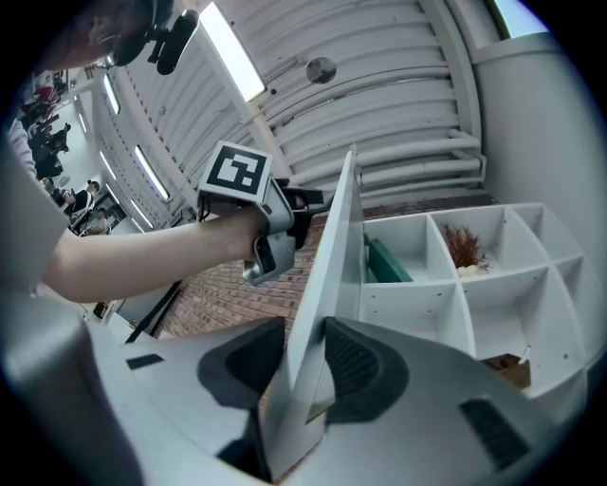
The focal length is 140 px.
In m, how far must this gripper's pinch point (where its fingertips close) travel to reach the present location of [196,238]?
0.13

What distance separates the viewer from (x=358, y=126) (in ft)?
3.35

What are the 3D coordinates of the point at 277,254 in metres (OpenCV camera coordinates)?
(-0.031, 0.012, 0.167)

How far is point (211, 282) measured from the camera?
4.591 ft

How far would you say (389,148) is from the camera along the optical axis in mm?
799

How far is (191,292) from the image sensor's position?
143.8 cm

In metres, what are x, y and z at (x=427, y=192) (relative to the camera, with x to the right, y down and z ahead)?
(1.023, -0.437, 0.935)

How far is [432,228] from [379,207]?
80.1 cm

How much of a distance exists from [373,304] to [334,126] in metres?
1.44

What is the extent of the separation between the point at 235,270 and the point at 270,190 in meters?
1.41

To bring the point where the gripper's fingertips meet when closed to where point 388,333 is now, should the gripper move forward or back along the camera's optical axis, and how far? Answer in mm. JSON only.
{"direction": "back", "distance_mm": 39}

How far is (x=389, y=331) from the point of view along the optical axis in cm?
6.9

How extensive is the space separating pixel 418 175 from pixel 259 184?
123.4cm

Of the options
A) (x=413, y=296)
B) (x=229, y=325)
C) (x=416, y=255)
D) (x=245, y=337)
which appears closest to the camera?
(x=245, y=337)

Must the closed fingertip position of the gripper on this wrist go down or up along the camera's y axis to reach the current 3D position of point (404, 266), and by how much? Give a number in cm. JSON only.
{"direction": "down", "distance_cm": 5.1}

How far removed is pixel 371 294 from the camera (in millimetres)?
391

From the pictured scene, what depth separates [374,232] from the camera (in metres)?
0.58

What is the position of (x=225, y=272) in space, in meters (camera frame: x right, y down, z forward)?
(-0.841, 0.300, 1.404)

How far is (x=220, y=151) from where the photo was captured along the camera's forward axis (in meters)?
0.12

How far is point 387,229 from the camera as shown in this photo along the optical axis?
56.1 cm

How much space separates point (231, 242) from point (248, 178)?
70 mm

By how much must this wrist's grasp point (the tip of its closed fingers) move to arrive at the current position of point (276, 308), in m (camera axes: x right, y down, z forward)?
(-0.162, 0.341, 0.722)

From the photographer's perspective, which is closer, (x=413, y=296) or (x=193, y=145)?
(x=413, y=296)

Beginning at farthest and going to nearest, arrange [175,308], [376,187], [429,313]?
[175,308]
[376,187]
[429,313]

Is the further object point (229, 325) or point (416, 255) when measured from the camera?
point (229, 325)

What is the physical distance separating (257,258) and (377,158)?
3.624ft

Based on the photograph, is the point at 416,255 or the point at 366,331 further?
the point at 416,255
